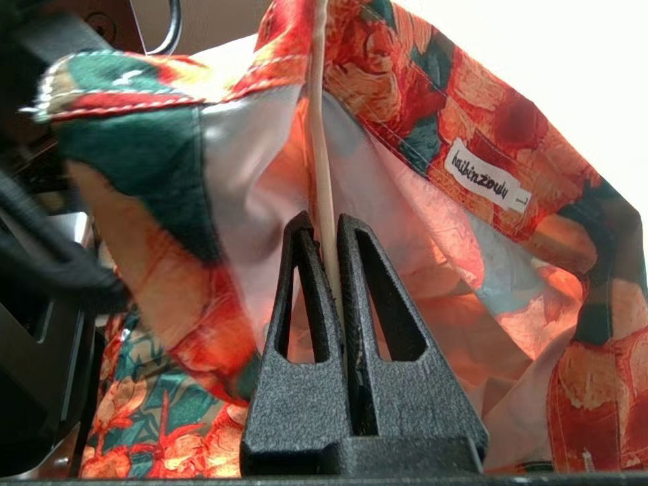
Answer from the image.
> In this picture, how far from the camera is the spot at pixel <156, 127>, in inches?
~4.1 in.
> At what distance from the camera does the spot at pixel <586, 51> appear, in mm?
~586 mm.
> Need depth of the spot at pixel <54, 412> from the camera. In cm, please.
~37.1 cm.
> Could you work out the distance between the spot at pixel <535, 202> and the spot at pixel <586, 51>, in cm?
~51.5 cm.
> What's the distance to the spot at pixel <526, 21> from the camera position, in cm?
~67.7 cm.
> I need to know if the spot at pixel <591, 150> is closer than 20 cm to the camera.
No.
